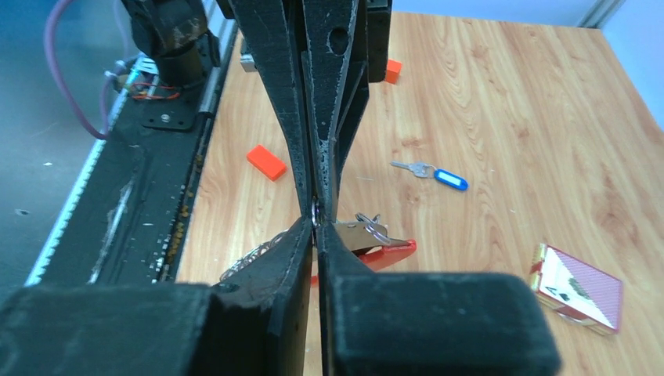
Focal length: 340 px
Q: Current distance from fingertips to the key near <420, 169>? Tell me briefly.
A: The distance separating the key near <420, 169> from the fingertips is 34.4 cm.
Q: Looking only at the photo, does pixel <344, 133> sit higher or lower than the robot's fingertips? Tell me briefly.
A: In the photo, pixel <344, 133> appears higher than the robot's fingertips.
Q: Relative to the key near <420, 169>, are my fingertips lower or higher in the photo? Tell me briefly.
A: In the photo, the fingertips appear lower than the key near <420, 169>.
